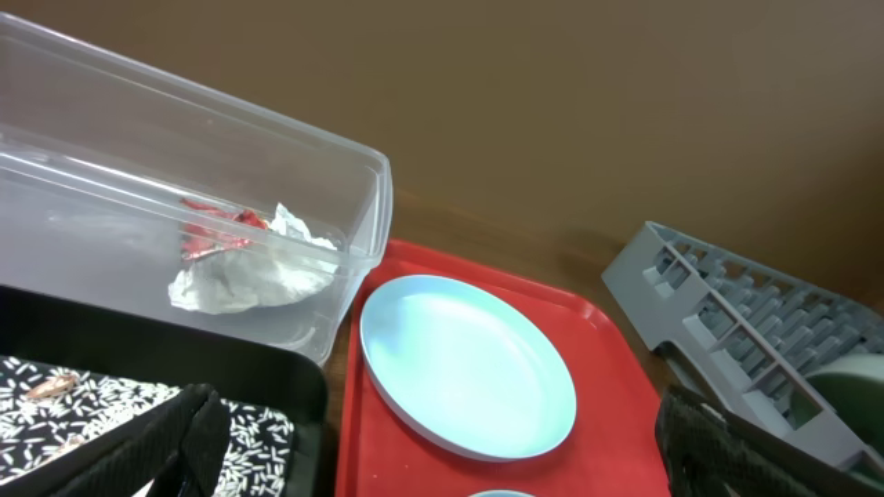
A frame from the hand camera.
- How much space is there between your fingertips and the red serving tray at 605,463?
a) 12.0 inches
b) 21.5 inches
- a) 12.0 inches
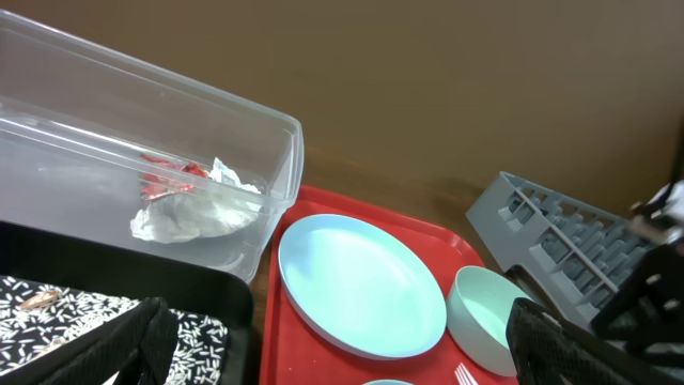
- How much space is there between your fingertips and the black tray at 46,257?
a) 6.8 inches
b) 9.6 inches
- b) 9.6 inches
